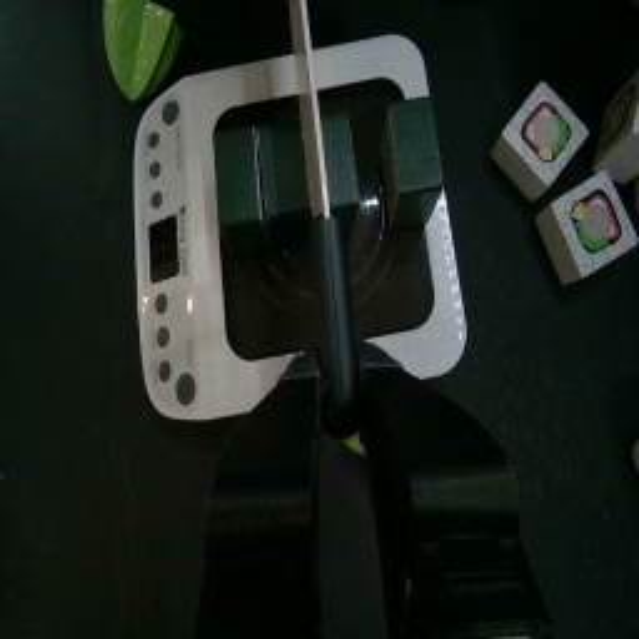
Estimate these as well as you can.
Prompt: What's the distance to the surface at 101,577 from the camera position (centimeters)? Tell me briefly.
Response: 23.7 centimeters or so.

Prompt: Is the surface at 515,48 out past 40 centimeters from the camera?
Response: no

Prompt: Guess how far the surface at 46,537 is from the lens. I need it in centimeters. Tell me briefly.
Response: Roughly 24.4 centimeters.

Prompt: Say the depth of the surface at 253,200. I need it in centimeters. Tell me briefly.
Response: It's 19.4 centimeters away.

Prompt: Is the surface at 395,138 farther from the camera than the surface at 572,370, or is it the other way around? Tell me briefly.
Response: The more distant is the surface at 572,370.

Prompt: How far are the surface at 395,138 and the surface at 515,48 from each other (centimeters)? Tell me briefly.
Response: It's about 15.2 centimeters.

Prompt: The surface at 46,537 and the surface at 365,565: distance (centimeters)? Tell me briefly.
Response: I'd say 19.9 centimeters.

